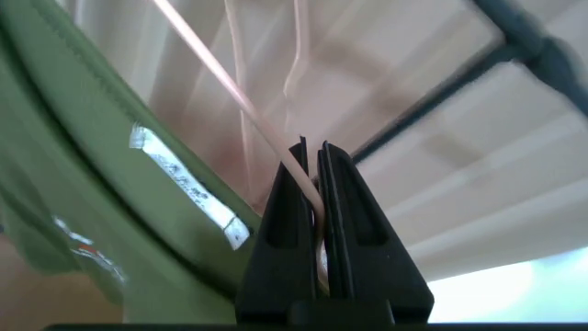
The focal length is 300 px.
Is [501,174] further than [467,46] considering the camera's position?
Yes

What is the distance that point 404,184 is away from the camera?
833 mm

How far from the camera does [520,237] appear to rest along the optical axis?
75.4 cm

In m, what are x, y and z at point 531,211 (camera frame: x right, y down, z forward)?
(0.576, 0.112, 0.707)

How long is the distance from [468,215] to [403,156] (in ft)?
0.836

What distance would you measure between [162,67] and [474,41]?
63.1 centimetres

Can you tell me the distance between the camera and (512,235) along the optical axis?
0.763m

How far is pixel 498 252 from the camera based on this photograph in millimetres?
810

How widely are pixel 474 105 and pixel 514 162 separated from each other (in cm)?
19.6

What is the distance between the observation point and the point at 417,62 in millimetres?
550

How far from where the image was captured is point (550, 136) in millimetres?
612

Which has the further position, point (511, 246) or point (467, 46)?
point (511, 246)

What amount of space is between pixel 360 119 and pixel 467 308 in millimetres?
729

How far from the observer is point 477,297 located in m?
0.897

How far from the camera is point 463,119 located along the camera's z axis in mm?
634

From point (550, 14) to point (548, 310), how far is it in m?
0.766

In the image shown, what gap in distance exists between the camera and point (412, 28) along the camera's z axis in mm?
502

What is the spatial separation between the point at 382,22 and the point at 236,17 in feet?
0.892

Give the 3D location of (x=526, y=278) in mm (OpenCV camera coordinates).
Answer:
(630, 303, 787)

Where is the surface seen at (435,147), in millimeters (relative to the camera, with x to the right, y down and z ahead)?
(341, -43, 709)

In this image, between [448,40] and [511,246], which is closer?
[448,40]
